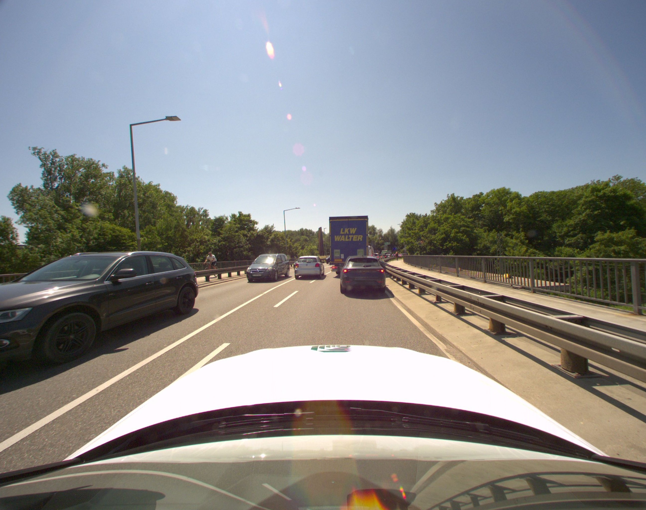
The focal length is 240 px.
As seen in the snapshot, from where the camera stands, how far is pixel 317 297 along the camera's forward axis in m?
8.39

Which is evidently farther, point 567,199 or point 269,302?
point 567,199

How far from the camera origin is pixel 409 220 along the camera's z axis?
62483 mm

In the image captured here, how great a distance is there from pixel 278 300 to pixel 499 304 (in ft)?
19.6

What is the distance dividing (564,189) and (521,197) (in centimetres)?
922

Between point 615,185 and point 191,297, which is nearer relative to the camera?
point 191,297

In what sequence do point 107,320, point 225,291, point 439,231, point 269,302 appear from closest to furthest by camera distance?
point 107,320 → point 269,302 → point 225,291 → point 439,231

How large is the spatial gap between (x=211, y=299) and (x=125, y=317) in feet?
11.9

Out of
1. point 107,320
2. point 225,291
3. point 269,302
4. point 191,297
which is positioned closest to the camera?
point 107,320

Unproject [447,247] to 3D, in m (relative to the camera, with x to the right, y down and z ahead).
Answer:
(23.34, -1.08, 46.97)

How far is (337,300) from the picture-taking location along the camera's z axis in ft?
25.4

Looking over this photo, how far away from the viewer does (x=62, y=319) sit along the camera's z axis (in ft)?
11.5

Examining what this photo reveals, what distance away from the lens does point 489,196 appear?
61501 mm

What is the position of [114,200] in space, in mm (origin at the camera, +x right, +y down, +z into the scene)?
(-43990, -10913, 49930)

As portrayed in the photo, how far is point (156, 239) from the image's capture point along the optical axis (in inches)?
1659

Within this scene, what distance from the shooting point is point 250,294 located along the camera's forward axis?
30.5ft

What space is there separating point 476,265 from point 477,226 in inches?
2415

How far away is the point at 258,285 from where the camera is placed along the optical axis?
12.1 metres

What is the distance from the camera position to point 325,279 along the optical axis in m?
14.7

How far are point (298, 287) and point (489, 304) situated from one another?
816cm

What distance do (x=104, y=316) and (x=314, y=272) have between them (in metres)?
11.0

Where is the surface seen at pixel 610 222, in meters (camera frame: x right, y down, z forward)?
(53.99, -5.83, 46.05)

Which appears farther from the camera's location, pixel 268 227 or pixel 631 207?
pixel 631 207
